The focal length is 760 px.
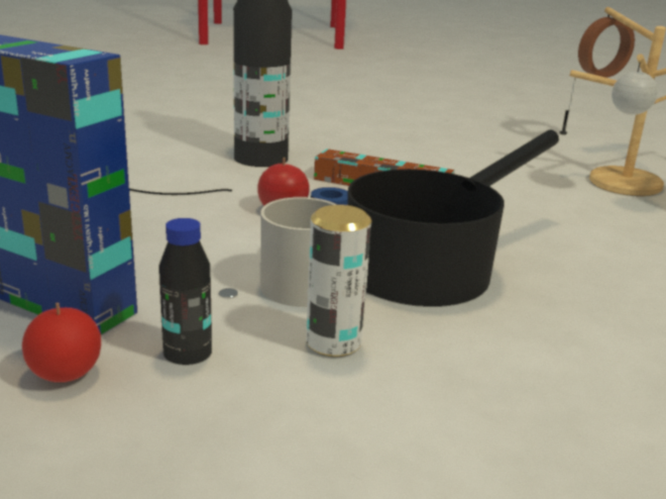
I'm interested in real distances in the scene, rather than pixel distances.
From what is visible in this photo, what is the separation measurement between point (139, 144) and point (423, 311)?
0.675 metres

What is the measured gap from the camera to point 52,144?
0.645 metres

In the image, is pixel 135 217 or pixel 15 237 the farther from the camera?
pixel 135 217

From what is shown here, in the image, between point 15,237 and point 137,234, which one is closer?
point 15,237

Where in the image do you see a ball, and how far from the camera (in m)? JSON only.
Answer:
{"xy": [634, 93], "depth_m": 1.010}

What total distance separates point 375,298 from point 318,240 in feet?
0.574

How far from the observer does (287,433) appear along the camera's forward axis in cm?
60.2

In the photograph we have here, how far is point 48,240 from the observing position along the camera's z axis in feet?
2.277

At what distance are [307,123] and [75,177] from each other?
2.678 ft

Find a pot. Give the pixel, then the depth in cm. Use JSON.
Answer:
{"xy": [436, 249], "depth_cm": 77.2}

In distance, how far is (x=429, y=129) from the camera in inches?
56.01

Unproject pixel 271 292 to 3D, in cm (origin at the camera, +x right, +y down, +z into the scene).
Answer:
(-6.5, 4.5, 79.4)

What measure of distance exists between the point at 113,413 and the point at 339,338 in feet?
0.684

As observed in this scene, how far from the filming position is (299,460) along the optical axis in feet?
1.880

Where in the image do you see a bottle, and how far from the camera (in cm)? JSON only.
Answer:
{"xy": [185, 294], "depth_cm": 64.9}

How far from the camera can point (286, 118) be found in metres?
1.177

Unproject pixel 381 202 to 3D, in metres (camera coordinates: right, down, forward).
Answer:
(0.058, -0.056, 0.914)

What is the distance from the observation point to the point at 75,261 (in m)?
0.686

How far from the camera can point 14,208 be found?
0.702m
